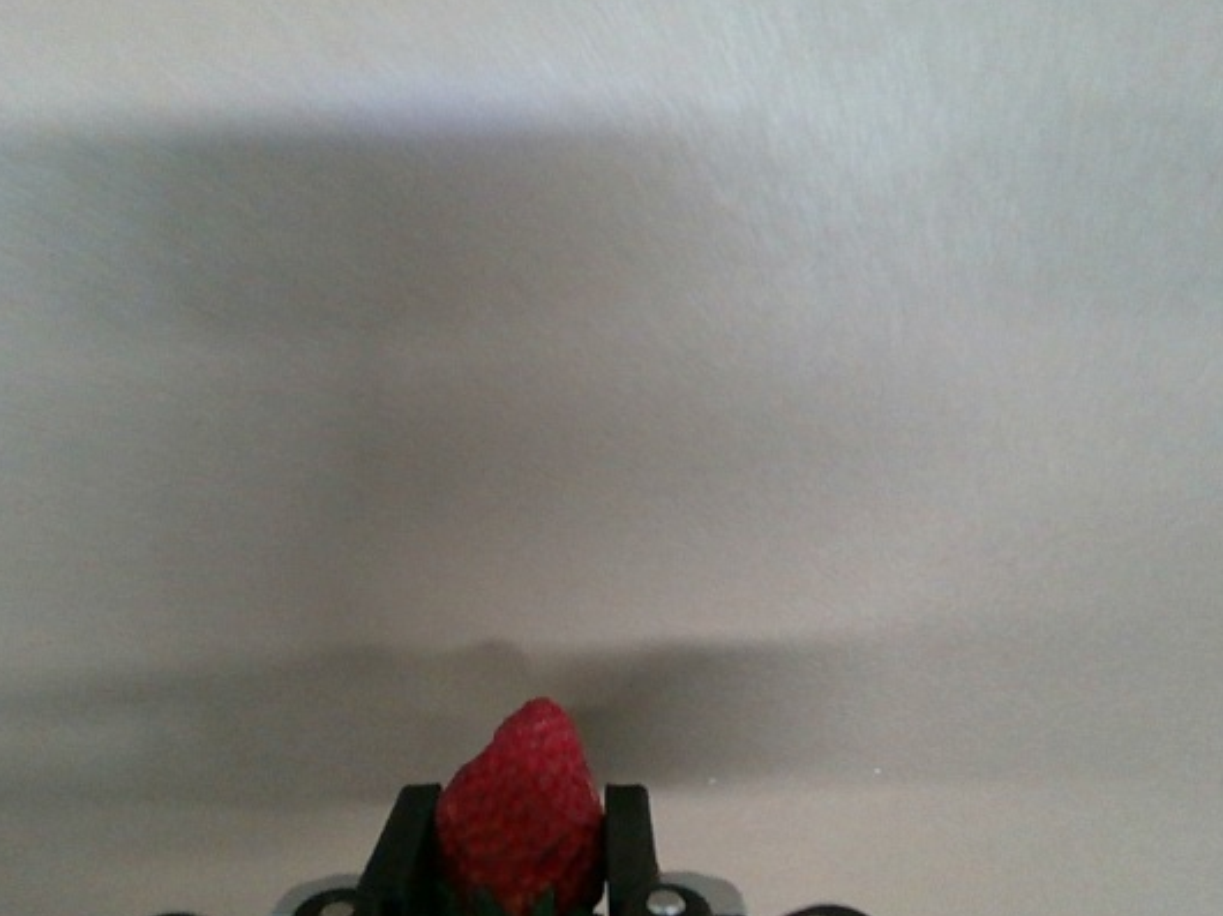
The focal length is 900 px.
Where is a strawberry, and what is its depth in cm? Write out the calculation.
Location: (522, 822)
Edge pixels: (437, 835), (603, 828)
Size in pixels = sqrt((603 - 437)**2 + (835 - 828)**2) = 166 px
True size ~ 2.6 cm
Distance from the camera = focal length * true size / size in pixels = 900 * 2.6 / 166 = 14.1 cm
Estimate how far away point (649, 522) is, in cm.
16.3
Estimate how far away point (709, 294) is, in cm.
14.8
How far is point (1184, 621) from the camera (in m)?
0.170
